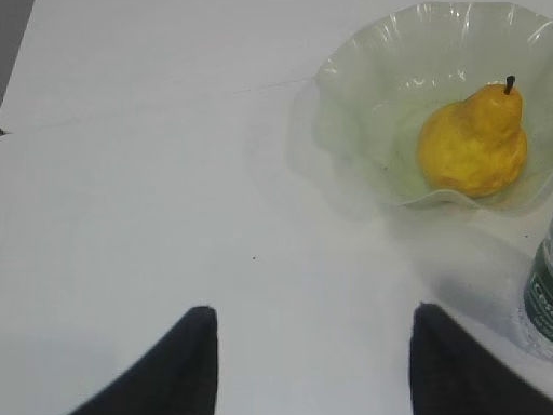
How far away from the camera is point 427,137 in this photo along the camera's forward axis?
36.7cm

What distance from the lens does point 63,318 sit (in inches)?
15.50

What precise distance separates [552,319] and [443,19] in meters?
0.284

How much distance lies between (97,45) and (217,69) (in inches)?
6.05

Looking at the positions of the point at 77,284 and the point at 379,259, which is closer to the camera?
the point at 379,259

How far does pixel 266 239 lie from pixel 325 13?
283mm

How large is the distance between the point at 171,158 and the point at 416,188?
0.212 m

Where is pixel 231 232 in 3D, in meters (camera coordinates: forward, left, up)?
(0.410, 0.034, -0.019)

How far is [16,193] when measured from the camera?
0.477 metres

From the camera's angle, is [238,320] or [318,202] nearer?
[238,320]

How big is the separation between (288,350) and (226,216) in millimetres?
123

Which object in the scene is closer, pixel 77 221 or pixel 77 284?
pixel 77 284

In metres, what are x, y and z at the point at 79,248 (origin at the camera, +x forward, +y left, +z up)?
(0.429, 0.155, -0.032)

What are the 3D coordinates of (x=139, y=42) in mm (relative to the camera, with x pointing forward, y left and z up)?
(584, 147, 178)

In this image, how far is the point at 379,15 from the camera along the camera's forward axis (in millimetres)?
541

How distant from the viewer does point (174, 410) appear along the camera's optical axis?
0.283ft

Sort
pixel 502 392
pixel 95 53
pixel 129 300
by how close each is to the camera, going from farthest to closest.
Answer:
pixel 95 53 → pixel 129 300 → pixel 502 392

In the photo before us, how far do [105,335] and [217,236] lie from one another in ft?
0.342

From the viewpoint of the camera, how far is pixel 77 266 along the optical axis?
419mm

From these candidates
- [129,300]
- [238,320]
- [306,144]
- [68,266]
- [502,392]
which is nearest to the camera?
[502,392]

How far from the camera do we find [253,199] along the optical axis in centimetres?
42.5

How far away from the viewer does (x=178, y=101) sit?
51.4 cm

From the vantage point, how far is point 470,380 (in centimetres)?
8.5
